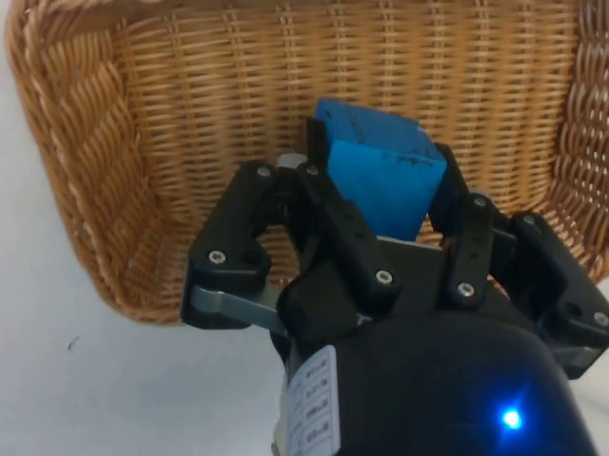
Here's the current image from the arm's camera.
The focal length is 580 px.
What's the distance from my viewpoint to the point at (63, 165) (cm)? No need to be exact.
27 centimetres
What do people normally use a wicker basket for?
It is normally used for storing or carrying things.
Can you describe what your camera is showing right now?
My black gripper is holding a blue block over a woven wicker basket on a pale surface.
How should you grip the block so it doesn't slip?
Firmly, on two opposite flat sides.
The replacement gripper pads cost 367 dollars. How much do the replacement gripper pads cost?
They cost 367 dollars.
